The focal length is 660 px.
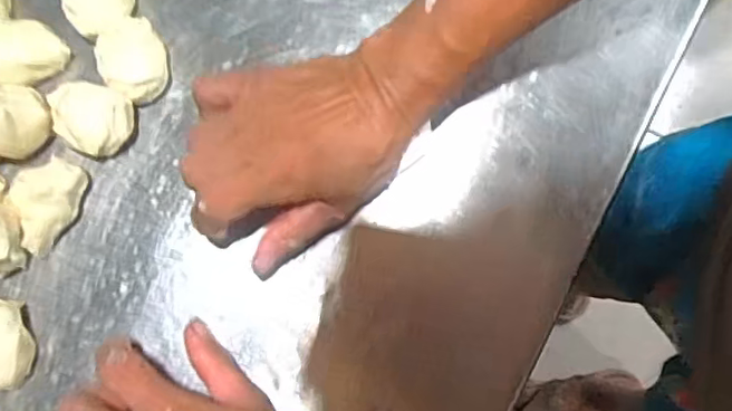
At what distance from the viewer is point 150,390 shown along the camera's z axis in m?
0.325

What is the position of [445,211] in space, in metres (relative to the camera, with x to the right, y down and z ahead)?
(0.049, 0.004, 0.400)

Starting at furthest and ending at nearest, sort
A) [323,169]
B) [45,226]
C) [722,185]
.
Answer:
[722,185] > [45,226] > [323,169]

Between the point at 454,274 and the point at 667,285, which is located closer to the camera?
the point at 454,274

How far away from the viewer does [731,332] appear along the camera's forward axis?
44.4 centimetres

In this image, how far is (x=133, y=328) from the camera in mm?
390

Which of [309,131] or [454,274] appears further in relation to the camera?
[454,274]

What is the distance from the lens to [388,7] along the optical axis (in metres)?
0.429

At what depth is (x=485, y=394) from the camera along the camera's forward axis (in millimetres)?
389

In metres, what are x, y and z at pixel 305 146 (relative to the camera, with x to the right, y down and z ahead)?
(-0.032, -0.031, 0.346)

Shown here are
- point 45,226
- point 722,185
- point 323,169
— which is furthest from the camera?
point 722,185

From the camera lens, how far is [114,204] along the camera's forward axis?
0.407 meters

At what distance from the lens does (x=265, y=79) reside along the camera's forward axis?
365 mm

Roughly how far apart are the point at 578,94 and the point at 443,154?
9.5 centimetres

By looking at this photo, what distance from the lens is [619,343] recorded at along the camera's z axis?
3.636ft

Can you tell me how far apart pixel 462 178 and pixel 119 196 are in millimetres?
212

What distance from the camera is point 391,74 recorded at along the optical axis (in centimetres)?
35.3

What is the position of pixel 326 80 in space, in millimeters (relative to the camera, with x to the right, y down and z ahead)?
(-22, -69, 366)

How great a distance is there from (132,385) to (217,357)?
0.055 m

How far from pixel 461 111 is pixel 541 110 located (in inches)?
1.99

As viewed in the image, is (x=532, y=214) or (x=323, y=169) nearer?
(x=323, y=169)

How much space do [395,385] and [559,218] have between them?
14.1 centimetres

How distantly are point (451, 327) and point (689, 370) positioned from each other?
23.1 cm
